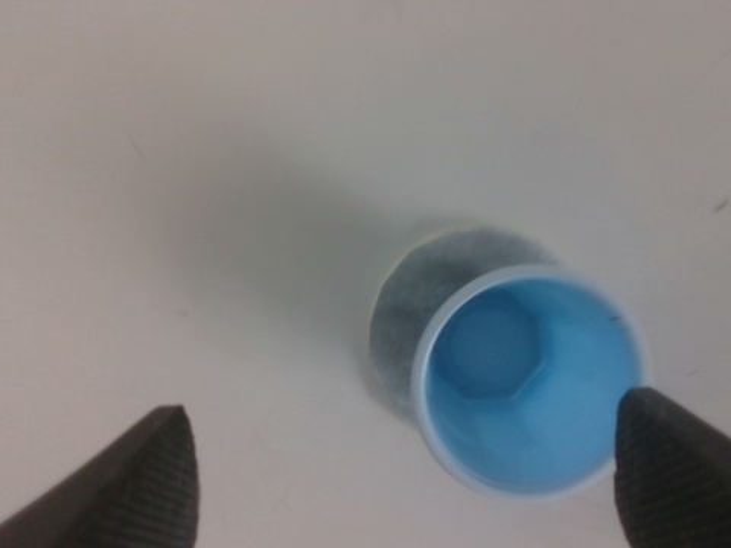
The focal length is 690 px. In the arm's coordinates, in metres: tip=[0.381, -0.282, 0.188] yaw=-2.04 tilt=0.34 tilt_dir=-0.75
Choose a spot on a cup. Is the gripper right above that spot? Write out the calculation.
Cup: at (530, 379)
Spot straight below the gripper: (364, 337)
Error right in the picture ≈ 0.063 m
Error up in the picture ≈ -0.018 m
Picture right, in the arm's axes = (cos(yaw), sin(yaw)) = (cos(-2.04), sin(-2.04)) = (-0.452, -0.892)
Picture up, in the arm's axes = (-sin(yaw), cos(yaw)) = (0.892, -0.452)
Move = error right × picture right + error up × picture up = 0.063 × (-0.452, -0.892) + (-0.018) × (0.892, -0.452) = (-0.045, -0.048) m
Target = tip + move = (0.381, -0.282) + (-0.045, -0.048) = (0.336, -0.330) m
Distance to move = √((-0.045)² + (-0.048)²) = 0.066 m
Lined up (within 0.02 m)? 0.066 ≥ 0.02, so no
